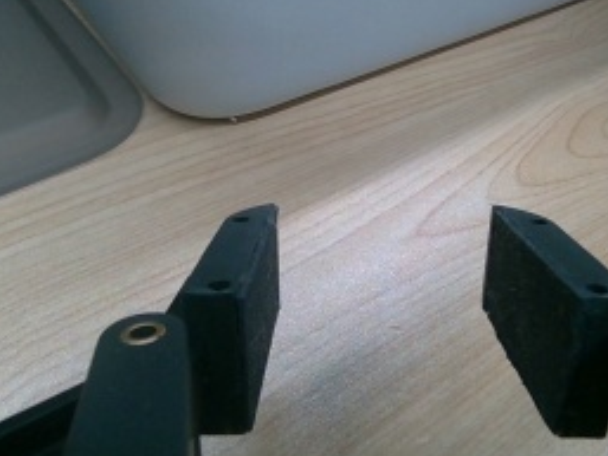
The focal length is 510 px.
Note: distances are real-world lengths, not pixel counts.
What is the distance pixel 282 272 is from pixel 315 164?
0.144 ft

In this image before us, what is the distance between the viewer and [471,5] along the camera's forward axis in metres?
0.203

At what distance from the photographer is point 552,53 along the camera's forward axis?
0.225 m

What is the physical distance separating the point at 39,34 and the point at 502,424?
20.5 centimetres

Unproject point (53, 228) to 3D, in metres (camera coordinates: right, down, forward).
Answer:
(-0.069, 0.000, 0.145)

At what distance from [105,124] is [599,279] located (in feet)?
0.501

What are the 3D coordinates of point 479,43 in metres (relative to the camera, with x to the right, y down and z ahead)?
(0.079, -0.083, 0.224)

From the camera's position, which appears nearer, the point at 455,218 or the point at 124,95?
the point at 455,218

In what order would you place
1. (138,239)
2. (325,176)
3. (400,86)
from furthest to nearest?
(400,86) → (325,176) → (138,239)

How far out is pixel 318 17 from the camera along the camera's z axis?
6.29 inches

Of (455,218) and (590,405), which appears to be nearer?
(590,405)

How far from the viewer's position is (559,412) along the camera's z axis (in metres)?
0.072

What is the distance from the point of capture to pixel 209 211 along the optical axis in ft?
0.499

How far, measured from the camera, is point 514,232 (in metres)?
0.085

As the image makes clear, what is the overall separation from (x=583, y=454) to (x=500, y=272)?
0.058 metres

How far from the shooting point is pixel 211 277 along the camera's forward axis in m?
0.074

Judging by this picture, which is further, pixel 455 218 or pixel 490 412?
pixel 455 218

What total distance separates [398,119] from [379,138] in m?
0.014

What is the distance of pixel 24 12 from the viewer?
20.4 centimetres

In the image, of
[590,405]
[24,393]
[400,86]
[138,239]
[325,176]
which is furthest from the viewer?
[400,86]

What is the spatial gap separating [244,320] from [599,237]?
133 mm

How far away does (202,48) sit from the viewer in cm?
15.0

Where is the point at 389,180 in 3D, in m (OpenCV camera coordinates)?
(0.028, -0.015, 0.165)
